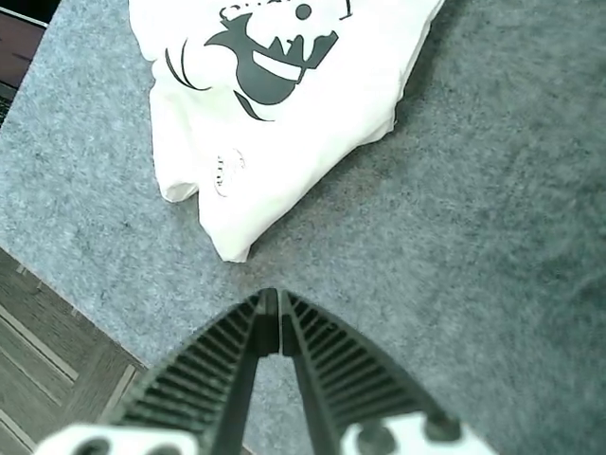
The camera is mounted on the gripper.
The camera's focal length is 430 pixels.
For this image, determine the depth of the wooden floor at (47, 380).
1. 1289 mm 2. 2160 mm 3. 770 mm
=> 3
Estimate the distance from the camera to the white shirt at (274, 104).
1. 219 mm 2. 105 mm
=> 1
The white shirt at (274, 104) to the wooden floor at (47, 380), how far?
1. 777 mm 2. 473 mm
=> 1
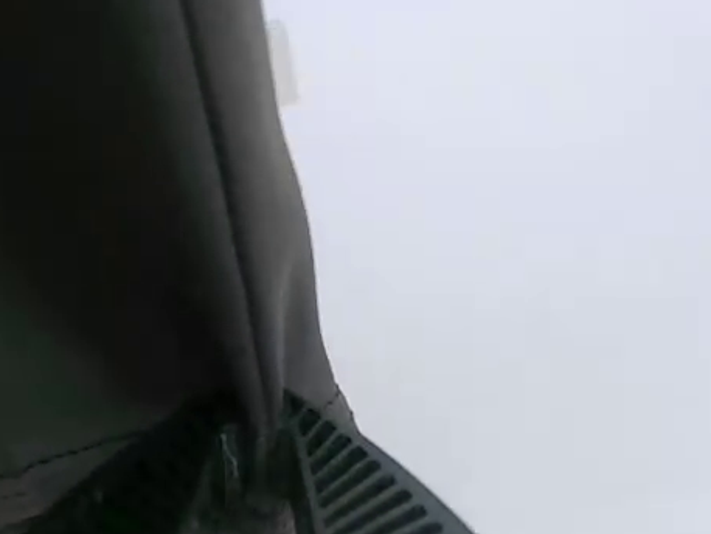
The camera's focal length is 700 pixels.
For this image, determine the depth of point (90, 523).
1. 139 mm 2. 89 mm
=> 2
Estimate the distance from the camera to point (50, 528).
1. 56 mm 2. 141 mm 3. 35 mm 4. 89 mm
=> 4
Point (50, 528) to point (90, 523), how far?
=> 5 mm.
